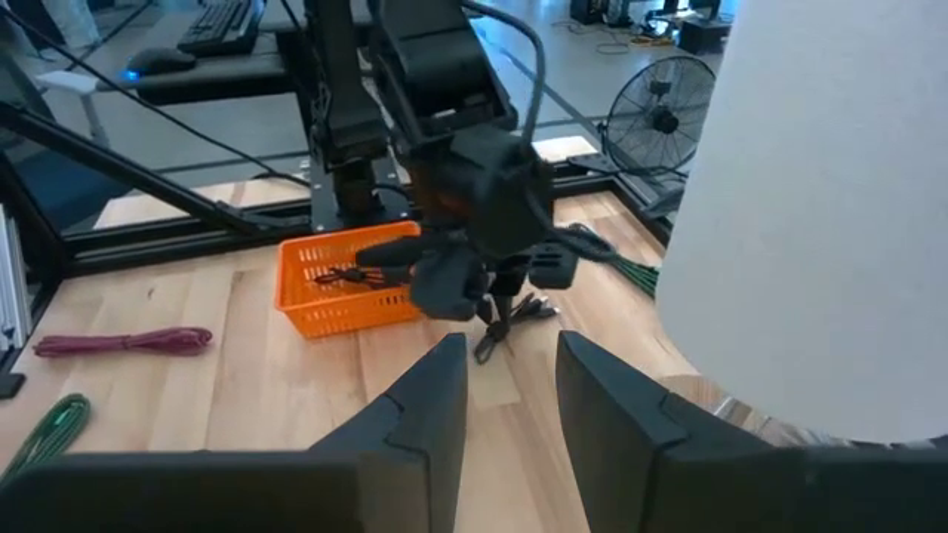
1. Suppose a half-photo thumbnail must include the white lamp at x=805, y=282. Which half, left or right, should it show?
right
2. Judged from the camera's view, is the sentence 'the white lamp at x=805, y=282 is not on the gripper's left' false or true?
true
